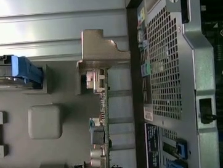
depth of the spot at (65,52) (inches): 13.9
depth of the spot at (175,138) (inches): 9.6
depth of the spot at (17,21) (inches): 13.7
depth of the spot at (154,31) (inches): 11.3
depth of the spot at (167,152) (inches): 12.7
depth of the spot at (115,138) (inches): 14.0
